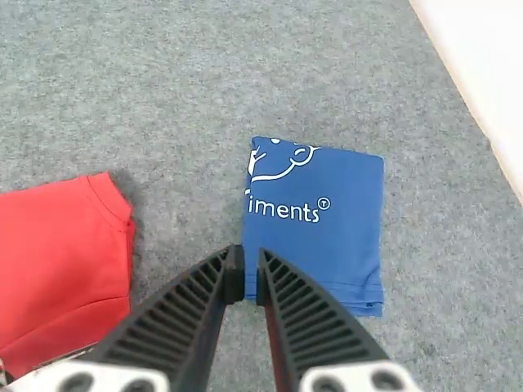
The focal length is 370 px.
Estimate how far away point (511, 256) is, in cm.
42.1
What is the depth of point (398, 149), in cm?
44.2
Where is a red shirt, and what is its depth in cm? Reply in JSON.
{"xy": [68, 230], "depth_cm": 31.7}
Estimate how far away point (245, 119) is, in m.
0.413
